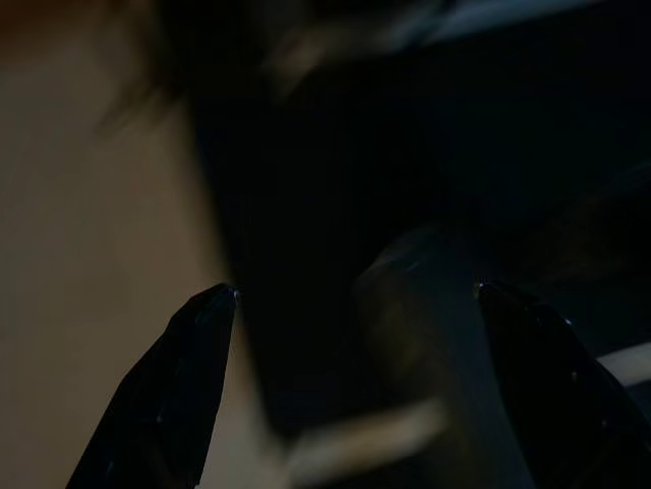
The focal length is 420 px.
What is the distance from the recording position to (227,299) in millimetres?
107

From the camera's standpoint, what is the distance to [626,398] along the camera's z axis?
0.220 feet

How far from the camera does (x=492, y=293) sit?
0.101 m

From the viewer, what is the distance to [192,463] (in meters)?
0.078
